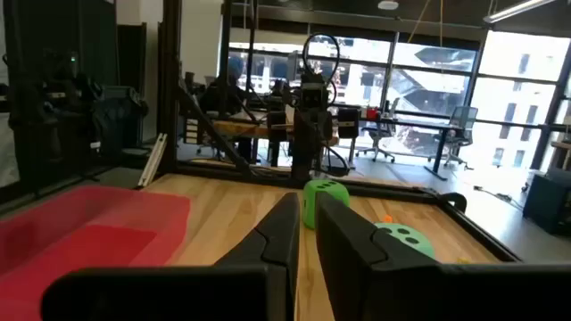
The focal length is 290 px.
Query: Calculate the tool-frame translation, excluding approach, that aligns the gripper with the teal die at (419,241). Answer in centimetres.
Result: Go 16.7 centimetres right and 17.8 centimetres down.
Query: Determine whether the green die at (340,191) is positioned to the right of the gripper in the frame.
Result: yep
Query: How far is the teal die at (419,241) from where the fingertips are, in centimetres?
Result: 33.0 centimetres, roughly.
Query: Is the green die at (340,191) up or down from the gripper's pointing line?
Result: Move down.
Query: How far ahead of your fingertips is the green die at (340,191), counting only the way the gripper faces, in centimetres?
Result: The green die at (340,191) is 39.6 centimetres ahead.
